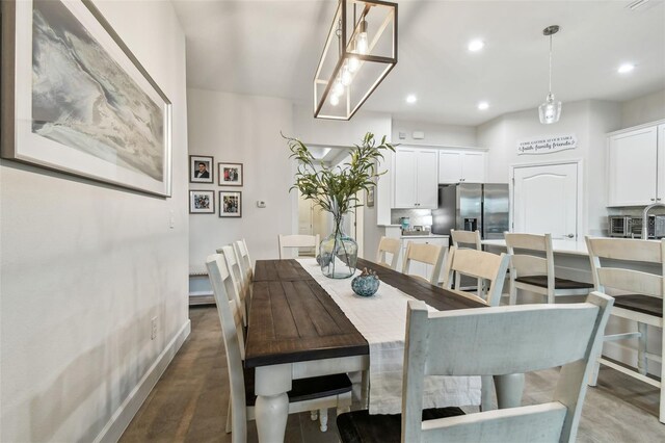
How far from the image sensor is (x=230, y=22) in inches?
102

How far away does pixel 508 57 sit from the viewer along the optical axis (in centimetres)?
319

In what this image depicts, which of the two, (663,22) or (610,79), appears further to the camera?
(610,79)

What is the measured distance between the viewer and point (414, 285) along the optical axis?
158 cm

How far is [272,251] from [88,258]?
9.80 ft

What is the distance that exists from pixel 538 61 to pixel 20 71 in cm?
422

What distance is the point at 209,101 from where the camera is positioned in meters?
3.95

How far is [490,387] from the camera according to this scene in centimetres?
114

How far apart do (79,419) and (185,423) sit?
0.58 m

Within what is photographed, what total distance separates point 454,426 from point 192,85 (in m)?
4.40

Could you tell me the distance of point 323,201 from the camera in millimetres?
1756

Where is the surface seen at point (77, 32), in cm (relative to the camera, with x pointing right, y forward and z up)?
(-100, 115, 74)

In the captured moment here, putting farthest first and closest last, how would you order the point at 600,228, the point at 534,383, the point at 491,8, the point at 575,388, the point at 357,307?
the point at 600,228
the point at 491,8
the point at 534,383
the point at 357,307
the point at 575,388

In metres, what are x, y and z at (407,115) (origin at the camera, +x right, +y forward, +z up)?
(1.27, 4.98, 1.78)

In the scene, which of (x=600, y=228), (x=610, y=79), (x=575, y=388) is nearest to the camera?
(x=575, y=388)

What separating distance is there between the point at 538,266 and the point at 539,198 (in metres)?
2.97

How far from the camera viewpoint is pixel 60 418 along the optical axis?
42.3 inches

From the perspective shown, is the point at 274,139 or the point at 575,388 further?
the point at 274,139

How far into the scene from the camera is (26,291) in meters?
0.92

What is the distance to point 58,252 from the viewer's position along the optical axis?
3.50ft

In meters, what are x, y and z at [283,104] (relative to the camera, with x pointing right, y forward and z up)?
(-0.71, 4.23, 1.67)

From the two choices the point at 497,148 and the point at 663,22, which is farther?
the point at 497,148

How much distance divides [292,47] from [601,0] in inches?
103
